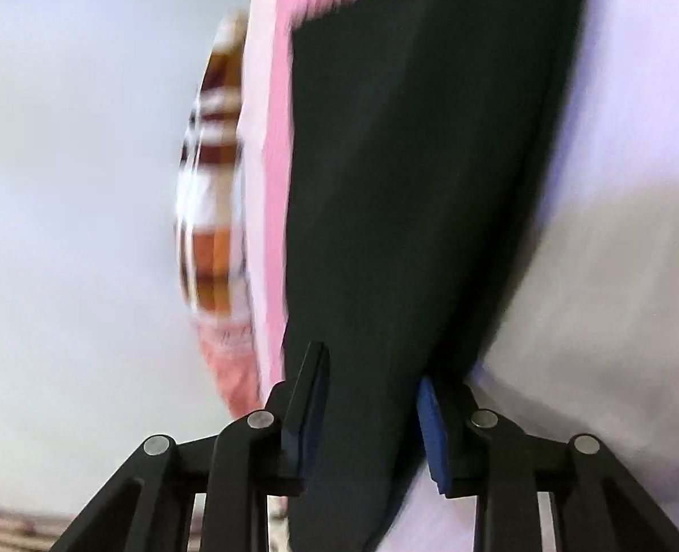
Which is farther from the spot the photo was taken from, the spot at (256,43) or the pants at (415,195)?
The spot at (256,43).
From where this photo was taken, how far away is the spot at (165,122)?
About 23.9 in.
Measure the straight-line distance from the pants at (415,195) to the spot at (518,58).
About 2.1 in.
